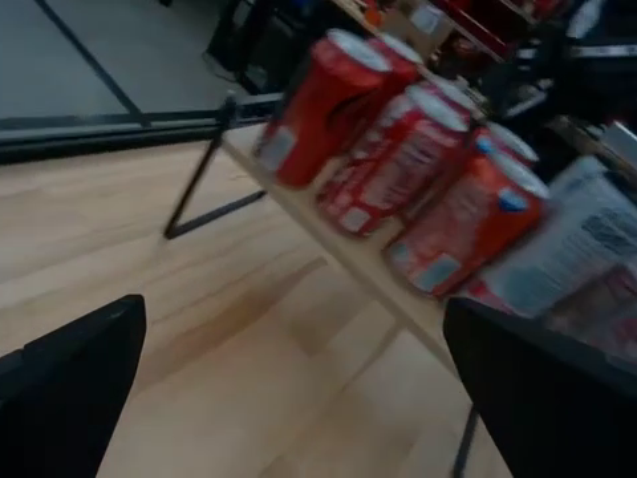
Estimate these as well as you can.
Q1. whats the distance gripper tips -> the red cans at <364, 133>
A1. The gap is 27.2 centimeters.

